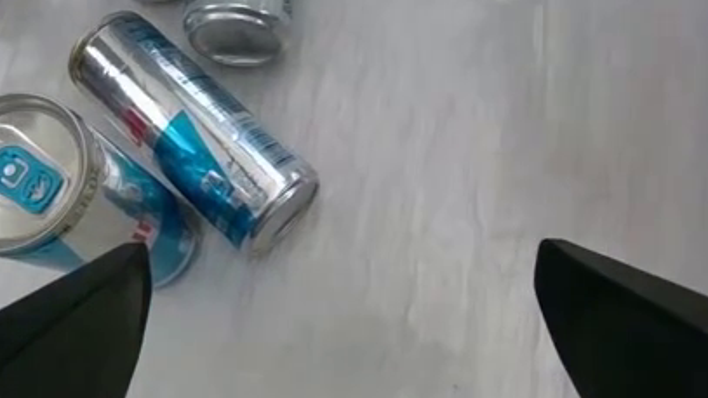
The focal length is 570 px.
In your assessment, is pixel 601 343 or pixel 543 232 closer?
pixel 601 343

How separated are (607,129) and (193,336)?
0.24m

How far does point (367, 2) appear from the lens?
32.7cm

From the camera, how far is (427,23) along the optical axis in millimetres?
324

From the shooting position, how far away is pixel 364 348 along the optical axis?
11.05 inches

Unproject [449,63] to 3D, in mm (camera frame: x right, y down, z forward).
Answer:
(52, -75, 318)

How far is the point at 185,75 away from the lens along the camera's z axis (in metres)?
0.26

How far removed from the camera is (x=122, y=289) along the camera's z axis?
0.09m

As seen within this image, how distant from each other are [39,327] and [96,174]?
114 millimetres

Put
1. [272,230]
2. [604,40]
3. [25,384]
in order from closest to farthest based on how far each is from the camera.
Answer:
1. [25,384]
2. [272,230]
3. [604,40]

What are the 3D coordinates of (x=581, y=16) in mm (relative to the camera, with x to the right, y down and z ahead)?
(125, -101, 323)

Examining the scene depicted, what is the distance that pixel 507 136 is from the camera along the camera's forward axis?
0.31 meters

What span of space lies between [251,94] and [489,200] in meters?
0.14

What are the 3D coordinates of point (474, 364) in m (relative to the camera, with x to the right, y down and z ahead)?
(0.056, 0.078, 0.279)

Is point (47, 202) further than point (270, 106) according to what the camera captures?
No

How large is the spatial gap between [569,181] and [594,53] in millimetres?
75

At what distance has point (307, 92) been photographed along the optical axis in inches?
12.36

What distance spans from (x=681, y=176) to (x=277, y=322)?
215mm

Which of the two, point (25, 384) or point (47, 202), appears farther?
point (47, 202)

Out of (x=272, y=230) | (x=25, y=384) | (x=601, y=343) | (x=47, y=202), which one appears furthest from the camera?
(x=272, y=230)

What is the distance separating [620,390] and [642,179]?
0.779ft

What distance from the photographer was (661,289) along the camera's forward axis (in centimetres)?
8.9

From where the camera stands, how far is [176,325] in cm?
28.3
